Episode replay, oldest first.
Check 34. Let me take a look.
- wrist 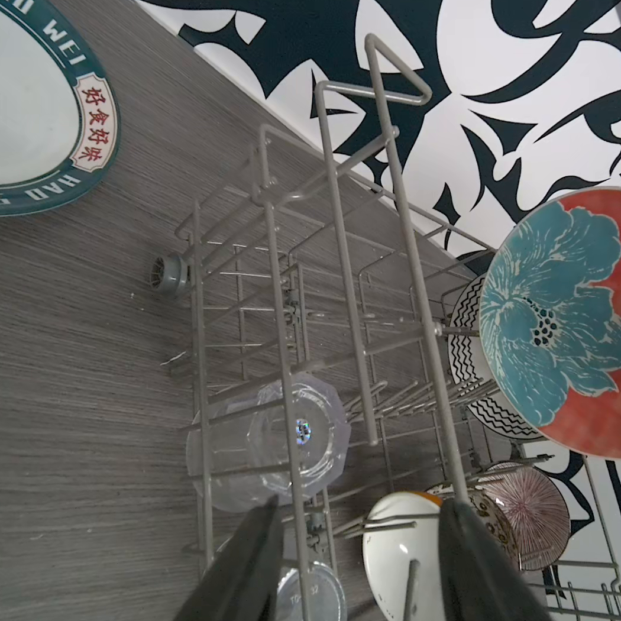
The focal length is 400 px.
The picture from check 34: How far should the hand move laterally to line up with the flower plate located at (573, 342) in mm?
right by 207 millimetres

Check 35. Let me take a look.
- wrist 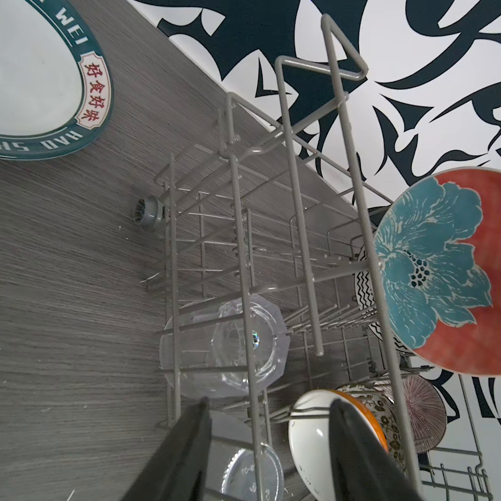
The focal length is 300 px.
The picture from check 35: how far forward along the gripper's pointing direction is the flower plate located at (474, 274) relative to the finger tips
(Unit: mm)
230 millimetres

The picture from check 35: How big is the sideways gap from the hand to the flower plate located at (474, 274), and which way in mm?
right by 239 millimetres

